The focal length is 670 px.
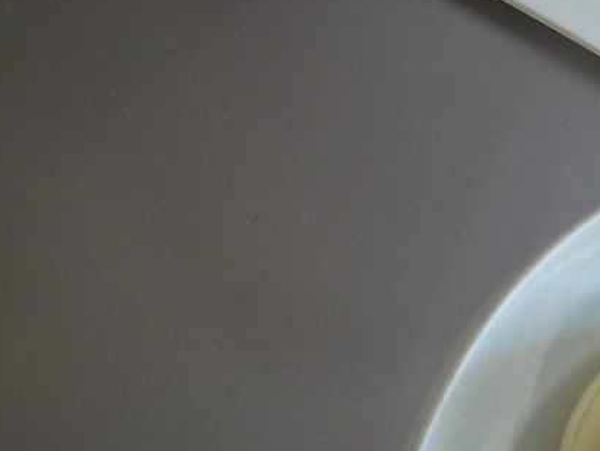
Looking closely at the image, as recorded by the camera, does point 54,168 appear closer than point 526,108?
Yes

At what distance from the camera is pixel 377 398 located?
331mm

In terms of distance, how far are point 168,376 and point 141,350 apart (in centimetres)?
1.7

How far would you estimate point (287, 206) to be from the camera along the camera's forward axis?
0.315 m

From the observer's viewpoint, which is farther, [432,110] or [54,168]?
[432,110]

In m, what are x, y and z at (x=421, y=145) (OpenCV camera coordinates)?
(0.060, -0.039, 0.332)

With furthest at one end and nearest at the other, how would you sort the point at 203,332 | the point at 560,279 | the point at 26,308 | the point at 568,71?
1. the point at 568,71
2. the point at 203,332
3. the point at 26,308
4. the point at 560,279

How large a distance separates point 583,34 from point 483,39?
0.058 m

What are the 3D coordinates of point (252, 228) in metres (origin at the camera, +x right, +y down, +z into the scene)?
(-0.022, 0.001, 0.311)

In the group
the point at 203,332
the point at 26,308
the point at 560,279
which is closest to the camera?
the point at 560,279

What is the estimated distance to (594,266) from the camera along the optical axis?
0.588ft

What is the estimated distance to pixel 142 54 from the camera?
0.296 m

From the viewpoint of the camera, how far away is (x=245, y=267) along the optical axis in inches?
12.24

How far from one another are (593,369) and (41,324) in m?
0.218

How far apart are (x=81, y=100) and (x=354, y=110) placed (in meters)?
0.122

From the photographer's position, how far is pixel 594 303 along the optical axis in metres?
0.182

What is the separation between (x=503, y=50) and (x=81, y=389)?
259 millimetres

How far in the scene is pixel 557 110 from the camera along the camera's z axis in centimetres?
35.2

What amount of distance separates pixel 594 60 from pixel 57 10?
267 millimetres

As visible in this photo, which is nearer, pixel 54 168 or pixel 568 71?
pixel 54 168

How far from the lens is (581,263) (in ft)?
0.583

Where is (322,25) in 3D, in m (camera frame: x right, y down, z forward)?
(0.011, -0.093, 0.317)

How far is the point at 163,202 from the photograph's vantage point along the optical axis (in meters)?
0.300
